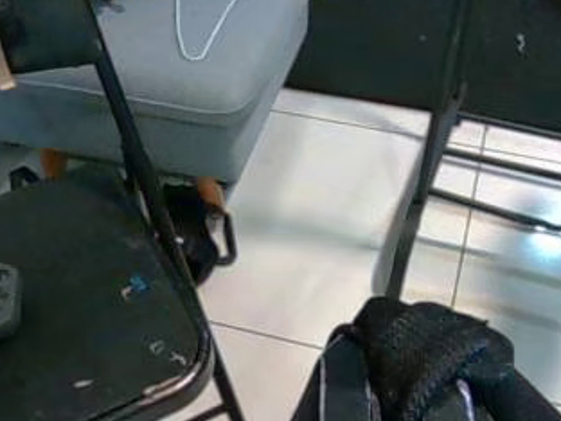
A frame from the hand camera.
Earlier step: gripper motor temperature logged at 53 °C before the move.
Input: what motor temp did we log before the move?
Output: The gripper motor was logged at 53 °C.
Input: quick check: the surface at (554, 283) or the black folding chair at pixel (9, 353) closer to cam?
Output: the black folding chair at pixel (9, 353)
Input: distance between the surface at (554, 283) and the black folding chair at pixel (9, 353)? Round it.
Output: 0.86m
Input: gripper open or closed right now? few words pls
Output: Can't tell from this view
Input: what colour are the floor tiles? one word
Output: White
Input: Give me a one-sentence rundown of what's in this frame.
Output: A tiled floor with a scuffed black folding chair on the left, a grey upholstered seat with wooden legs behind it, more black furniture at the upper right, and a black textured object at the bottom edge.
